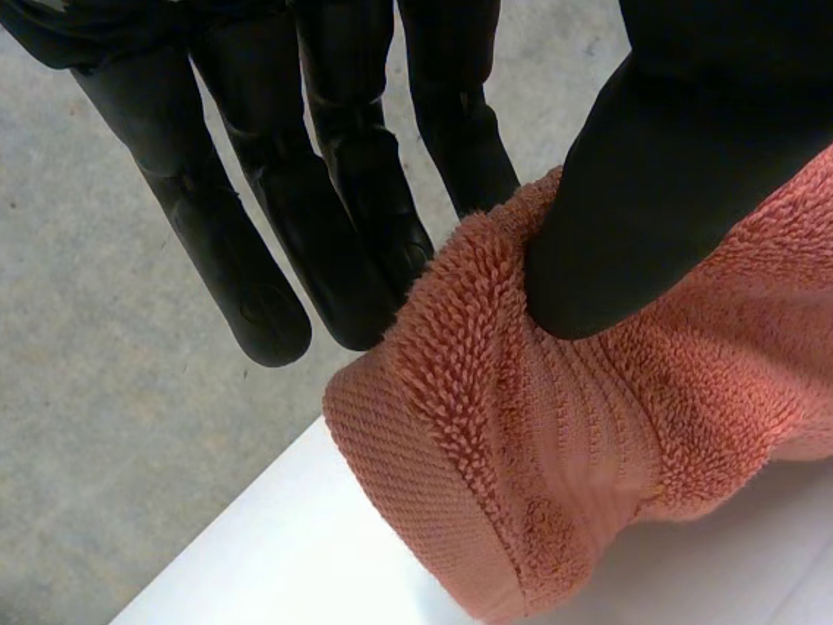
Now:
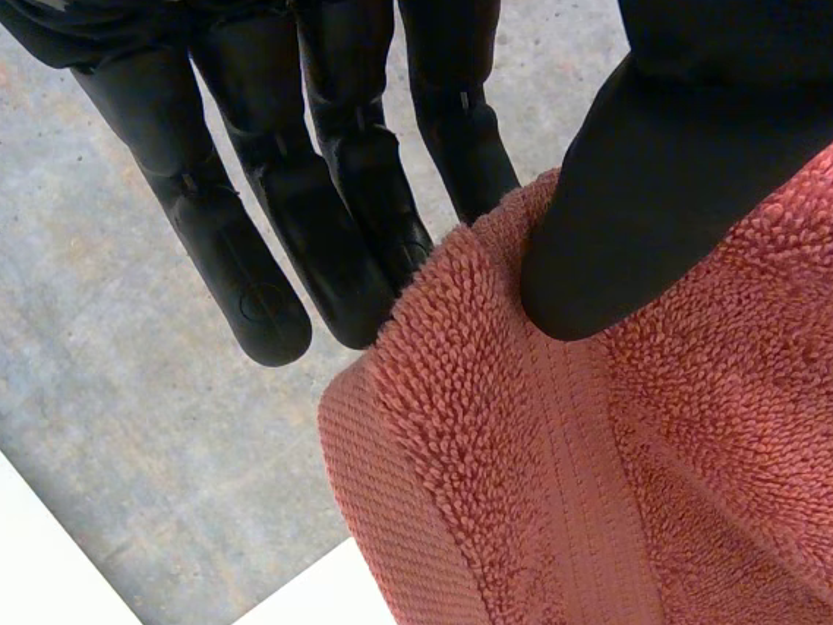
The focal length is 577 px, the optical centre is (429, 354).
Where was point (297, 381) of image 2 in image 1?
[141, 380]
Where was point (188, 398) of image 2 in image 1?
[24, 417]
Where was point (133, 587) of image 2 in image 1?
[4, 607]
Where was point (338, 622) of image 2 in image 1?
[225, 604]
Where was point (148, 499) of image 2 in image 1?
[1, 522]
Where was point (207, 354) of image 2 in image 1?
[36, 370]
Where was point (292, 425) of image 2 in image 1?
[144, 423]
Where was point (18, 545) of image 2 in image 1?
out of view
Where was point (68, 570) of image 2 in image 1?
out of view
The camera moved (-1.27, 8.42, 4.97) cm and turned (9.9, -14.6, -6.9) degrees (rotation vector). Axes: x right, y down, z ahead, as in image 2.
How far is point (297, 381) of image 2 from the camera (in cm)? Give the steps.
Same point in image 1: (141, 380)
Lens distortion: small
With the camera's turn undone = (141, 380) rotated by (-9.9, 14.6, 6.9) degrees = (297, 451)
Disparity in y = 451 − 381 = 70 px
Pixels from centre = 451 − 354 = 97 px
Depth = (focal length × move down − pixels from centre × move ahead) ÷ disparity = (577 × 8.42 − 97 × 4.97) ÷ 70 = (4858.34 − 482.09) ÷ 70 = 4376.25 ÷ 70 = 62.5 cm
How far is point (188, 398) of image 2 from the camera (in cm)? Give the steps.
Same point in image 1: (24, 417)
Lens distortion: small
With the camera's turn undone = (24, 417) rotated by (-9.9, 14.6, 6.9) degrees = (197, 469)
Disparity in y = 469 − 398 = 71 px
Pixels from centre = 469 − 354 = 115 px
Depth = (focal length × move down − pixels from centre × move ahead) ÷ disparity = (577 × 8.42 − 115 × 4.97) ÷ 71 = (4858.34 − 571.55) ÷ 71 = 4286.79 ÷ 71 = 60.4 cm
